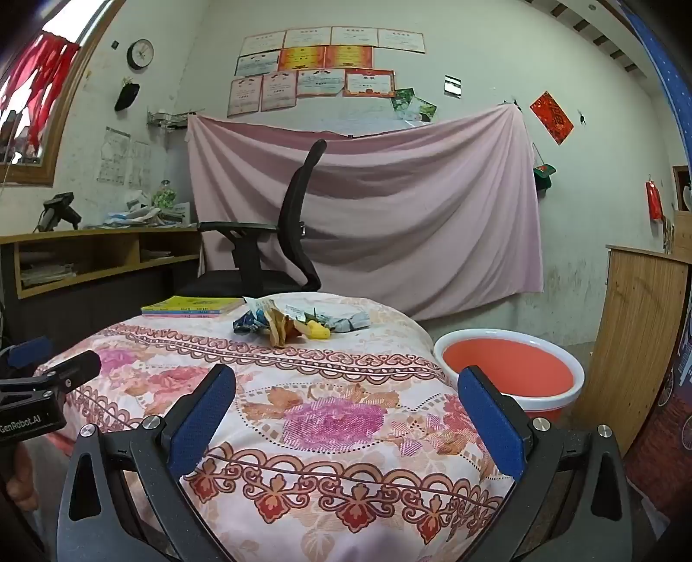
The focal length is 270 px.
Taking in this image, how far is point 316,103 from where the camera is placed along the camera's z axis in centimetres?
115.7

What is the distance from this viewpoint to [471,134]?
112.3cm

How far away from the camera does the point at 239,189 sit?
1176 millimetres

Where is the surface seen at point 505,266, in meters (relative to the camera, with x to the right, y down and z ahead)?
(0.870, -0.118, 1.238)

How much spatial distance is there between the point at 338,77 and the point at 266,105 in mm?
426

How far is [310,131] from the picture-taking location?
112.6cm

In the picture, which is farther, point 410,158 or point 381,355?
point 410,158

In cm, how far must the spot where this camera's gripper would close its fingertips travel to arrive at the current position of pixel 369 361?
17.1

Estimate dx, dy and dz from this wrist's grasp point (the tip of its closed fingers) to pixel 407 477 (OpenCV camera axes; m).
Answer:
(0.039, 0.080, 0.001)

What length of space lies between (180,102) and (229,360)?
1769 mm

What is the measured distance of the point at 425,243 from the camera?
124.0cm

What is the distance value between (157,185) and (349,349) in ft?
5.035

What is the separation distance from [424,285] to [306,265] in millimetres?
655

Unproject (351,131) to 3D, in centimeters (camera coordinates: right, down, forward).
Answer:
(4.1, -79.9, 118.4)

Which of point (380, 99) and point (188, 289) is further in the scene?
point (380, 99)

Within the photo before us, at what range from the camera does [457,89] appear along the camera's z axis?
110.5 cm

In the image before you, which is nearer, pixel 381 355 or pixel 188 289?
pixel 381 355

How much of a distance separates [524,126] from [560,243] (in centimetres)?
74.9

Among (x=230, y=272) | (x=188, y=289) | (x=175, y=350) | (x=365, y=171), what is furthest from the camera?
(x=365, y=171)

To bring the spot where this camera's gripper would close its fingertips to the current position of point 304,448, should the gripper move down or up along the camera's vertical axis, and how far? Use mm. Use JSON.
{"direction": "down", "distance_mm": 70}

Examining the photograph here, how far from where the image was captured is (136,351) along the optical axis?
0.271m

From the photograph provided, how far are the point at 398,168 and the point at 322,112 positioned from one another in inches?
19.94

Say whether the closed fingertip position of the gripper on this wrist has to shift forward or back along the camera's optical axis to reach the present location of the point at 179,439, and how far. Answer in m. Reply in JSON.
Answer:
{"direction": "back", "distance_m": 0.069}

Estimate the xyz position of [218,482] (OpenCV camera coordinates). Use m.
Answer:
(-0.076, 0.118, 0.116)

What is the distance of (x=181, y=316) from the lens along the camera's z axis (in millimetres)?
431

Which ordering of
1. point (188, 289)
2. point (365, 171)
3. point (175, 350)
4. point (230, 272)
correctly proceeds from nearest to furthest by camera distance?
point (175, 350)
point (188, 289)
point (230, 272)
point (365, 171)

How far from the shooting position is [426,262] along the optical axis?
1.245m
